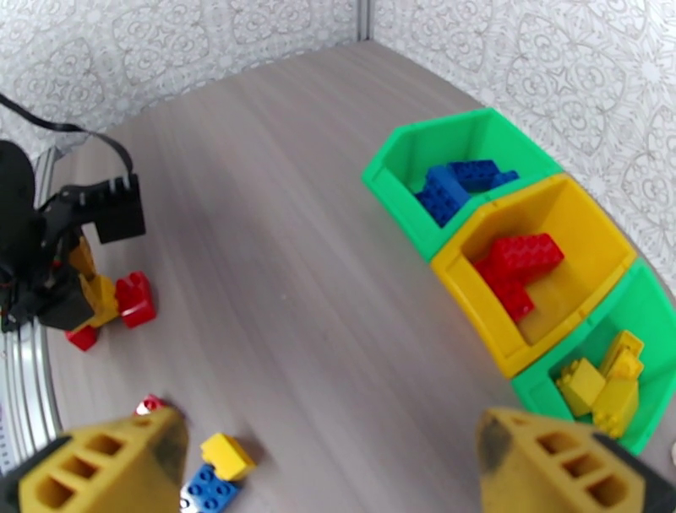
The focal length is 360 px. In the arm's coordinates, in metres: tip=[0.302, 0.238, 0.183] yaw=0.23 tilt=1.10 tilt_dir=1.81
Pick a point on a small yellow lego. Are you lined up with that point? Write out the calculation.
Small yellow lego: pixel (580, 383)
Where the gripper would land if it went straight down: (342, 462)
Offset right in the image: about 0.197 m
Offset up in the image: about 0.032 m
Image right, in the arm's axes = (cos(yaw), sin(yaw)) = (cos(0.23), sin(0.23)) = (0.974, 0.228)
Image up, in the arm's axes = (-sin(yaw), cos(yaw)) = (-0.228, 0.974)
Move = offset right * image right + offset up * image up = 0.197 * (0.974, 0.228) + 0.032 * (-0.228, 0.974) = (0.185, 0.076) m
Target = tip + move = (0.302, 0.238) + (0.185, 0.076) = (0.487, 0.314) m
Length of the move = sqrt(0.185^2 + 0.076^2) = 0.200 m
Lined up (within 0.02 m)? 0.200 >= 0.02, so no
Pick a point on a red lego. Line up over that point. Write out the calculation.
Red lego: pixel (134, 305)
Where the gripper would land if it went straight down: (342, 462)
Offset right in the image: about -0.189 m
Offset up in the image: about 0.120 m
Image right, in the arm's axes = (cos(yaw), sin(yaw)) = (cos(0.23), sin(0.23)) = (0.974, 0.228)
Image up, in the arm's axes = (-sin(yaw), cos(yaw)) = (-0.228, 0.974)
Move = offset right * image right + offset up * image up = -0.189 * (0.974, 0.228) + 0.120 * (-0.228, 0.974) = (-0.211, 0.074) m
Target = tip + move = (0.302, 0.238) + (-0.211, 0.074) = (0.091, 0.312) m
Length of the move = sqrt((-0.211)^2 + 0.074^2) = 0.224 m
Lined up already (within 0.02 m)? 0.224 >= 0.02, so no
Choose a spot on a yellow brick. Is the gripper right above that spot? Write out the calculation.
Yellow brick: pixel (607, 410)
Where the gripper would land if it went straight down: (342, 462)
Offset right in the image: about 0.214 m
Offset up in the image: about 0.000 m
Image right, in the arm's axes = (cos(yaw), sin(yaw)) = (cos(0.23), sin(0.23)) = (0.974, 0.228)
Image up, in the arm's axes = (-sin(yaw), cos(yaw)) = (-0.228, 0.974)
Move = offset right * image right + offset up * image up = 0.214 * (0.974, 0.228) + 0.000 * (-0.228, 0.974) = (0.208, 0.049) m
Target = tip + move = (0.302, 0.238) + (0.208, 0.049) = (0.510, 0.287) m
Length of the move = sqrt(0.208^2 + 0.049^2) = 0.214 m
Lined up (within 0.02 m)? 0.214 >= 0.02, so no
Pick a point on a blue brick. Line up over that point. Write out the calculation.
Blue brick: pixel (205, 494)
Where the gripper would land if it went straight down: (342, 462)
Offset right in the image: about -0.099 m
Offset up in the image: about -0.034 m
Image right, in the arm's axes = (cos(yaw), sin(yaw)) = (cos(0.23), sin(0.23)) = (0.974, 0.228)
Image up, in the arm's axes = (-sin(yaw), cos(yaw)) = (-0.228, 0.974)
Move = offset right * image right + offset up * image up = -0.099 * (0.974, 0.228) + (-0.034) * (-0.228, 0.974) = (-0.089, -0.056) m
Target = tip + move = (0.302, 0.238) + (-0.089, -0.056) = (0.213, 0.182) m
Length of the move = sqrt((-0.089)^2 + (-0.056)^2) = 0.105 m
Lined up already (within 0.02 m)? 0.105 >= 0.02, so no
